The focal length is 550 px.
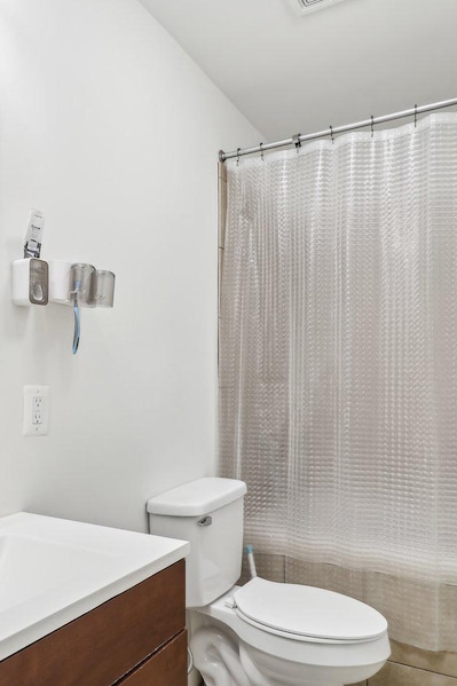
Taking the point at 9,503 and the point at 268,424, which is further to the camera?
the point at 268,424

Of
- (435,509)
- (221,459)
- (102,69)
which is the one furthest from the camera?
(221,459)

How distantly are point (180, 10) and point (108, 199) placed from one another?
2.55 feet

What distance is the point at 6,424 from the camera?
3.98 ft

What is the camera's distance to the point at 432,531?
6.29 ft

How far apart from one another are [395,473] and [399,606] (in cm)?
44

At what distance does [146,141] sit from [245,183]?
60 cm

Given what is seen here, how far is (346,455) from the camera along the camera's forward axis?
6.71 feet

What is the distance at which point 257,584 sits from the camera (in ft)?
6.40

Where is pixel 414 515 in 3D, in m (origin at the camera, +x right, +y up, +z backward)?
(0.61, -0.57, -1.95)

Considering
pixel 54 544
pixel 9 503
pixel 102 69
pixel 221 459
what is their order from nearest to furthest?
pixel 54 544 < pixel 9 503 < pixel 102 69 < pixel 221 459

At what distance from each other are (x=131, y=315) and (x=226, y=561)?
2.93ft

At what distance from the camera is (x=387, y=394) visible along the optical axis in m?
2.00

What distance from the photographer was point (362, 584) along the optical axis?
6.65 ft

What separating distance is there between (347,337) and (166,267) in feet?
2.31

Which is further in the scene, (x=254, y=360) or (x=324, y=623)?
(x=254, y=360)

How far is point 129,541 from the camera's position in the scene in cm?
107

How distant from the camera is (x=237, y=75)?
224cm

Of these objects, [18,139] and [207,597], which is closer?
[18,139]

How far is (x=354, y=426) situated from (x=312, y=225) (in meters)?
0.77

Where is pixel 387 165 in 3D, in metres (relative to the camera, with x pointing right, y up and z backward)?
(0.57, 0.64, -2.03)

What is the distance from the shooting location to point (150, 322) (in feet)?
5.97

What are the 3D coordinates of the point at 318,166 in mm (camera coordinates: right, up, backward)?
(343, 681, -2134)
